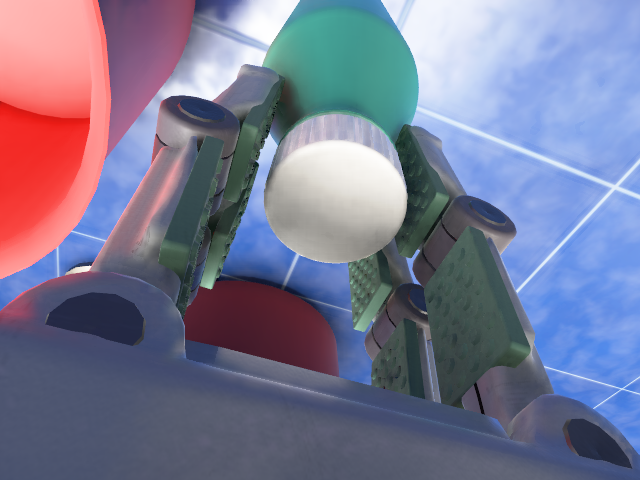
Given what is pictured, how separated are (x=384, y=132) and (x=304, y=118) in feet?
0.063

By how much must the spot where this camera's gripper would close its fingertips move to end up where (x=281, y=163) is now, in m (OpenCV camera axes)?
(-0.007, -0.001, -0.043)

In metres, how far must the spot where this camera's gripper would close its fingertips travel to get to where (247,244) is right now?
0.450

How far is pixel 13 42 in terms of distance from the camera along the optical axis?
0.412 metres

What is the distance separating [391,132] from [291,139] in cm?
4.1

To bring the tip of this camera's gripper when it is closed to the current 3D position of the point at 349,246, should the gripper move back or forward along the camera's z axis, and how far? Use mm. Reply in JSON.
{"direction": "back", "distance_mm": 32}

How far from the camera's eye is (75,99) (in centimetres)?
44.5

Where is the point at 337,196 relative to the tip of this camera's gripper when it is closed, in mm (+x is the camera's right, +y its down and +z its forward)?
(5, 5, -40)

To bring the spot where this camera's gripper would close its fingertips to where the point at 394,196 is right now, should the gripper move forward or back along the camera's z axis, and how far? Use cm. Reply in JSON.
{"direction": "back", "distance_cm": 4.0}

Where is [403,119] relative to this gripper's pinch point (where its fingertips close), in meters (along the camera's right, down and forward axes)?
(0.028, -0.024, 0.005)

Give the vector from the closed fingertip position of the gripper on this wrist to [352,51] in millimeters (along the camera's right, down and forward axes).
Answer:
(10, -41, -6)

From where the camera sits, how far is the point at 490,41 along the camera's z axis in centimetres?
40.3

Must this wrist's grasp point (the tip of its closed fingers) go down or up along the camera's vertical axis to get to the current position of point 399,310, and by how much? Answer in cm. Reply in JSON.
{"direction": "down", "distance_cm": 3.3}

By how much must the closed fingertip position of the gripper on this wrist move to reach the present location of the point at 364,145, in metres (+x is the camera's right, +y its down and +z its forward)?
(0.010, -0.004, -0.046)

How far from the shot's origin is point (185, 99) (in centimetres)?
8.3

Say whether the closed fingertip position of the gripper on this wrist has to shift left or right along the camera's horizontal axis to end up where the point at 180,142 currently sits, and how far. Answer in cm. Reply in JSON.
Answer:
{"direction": "left", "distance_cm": 2.6}

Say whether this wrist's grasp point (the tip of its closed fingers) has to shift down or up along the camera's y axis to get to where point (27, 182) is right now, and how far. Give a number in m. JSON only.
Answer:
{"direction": "up", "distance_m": 0.034}

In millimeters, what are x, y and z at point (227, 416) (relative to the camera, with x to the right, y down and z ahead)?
(-8, 14, 33)

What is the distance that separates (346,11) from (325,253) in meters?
0.086

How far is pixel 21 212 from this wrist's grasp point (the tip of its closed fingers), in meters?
0.286
